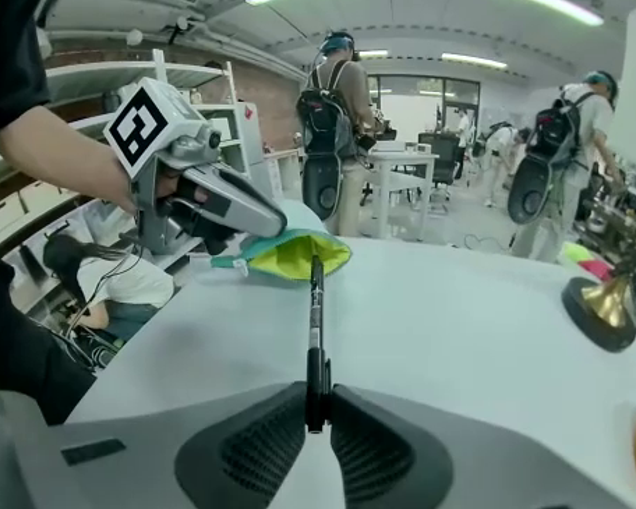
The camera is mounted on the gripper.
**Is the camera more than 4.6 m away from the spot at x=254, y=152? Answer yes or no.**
No

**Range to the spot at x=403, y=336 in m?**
Around 0.187 m

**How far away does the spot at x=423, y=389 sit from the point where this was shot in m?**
Around 0.138 m

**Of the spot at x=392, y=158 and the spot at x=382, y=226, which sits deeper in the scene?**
The spot at x=382, y=226

